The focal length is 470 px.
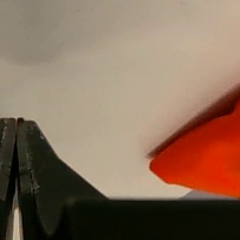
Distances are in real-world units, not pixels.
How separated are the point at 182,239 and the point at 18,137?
9.3cm

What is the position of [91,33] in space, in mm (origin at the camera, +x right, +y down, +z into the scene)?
(-10, -32, 171)

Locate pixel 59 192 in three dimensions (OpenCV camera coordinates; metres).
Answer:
(-0.011, 0.013, 0.087)

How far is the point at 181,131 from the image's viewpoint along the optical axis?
0.278 meters

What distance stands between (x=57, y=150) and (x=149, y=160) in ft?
0.248

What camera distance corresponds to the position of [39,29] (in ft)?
0.512

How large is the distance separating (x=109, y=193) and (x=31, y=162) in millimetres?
213

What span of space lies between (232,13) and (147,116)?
68 mm

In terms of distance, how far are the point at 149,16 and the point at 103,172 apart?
0.124 m

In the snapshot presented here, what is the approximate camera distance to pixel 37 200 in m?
0.082

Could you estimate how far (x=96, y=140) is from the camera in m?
0.243

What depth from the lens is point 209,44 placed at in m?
0.214

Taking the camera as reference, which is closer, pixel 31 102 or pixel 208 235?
pixel 208 235

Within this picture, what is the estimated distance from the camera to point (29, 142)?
0.380 feet

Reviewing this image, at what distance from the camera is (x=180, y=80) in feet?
0.750

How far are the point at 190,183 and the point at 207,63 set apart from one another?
8.4cm

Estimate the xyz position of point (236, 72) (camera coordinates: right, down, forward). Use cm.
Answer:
(5.6, -2.4, 24.6)

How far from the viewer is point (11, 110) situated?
0.189 m

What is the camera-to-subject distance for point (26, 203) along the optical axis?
0.273ft
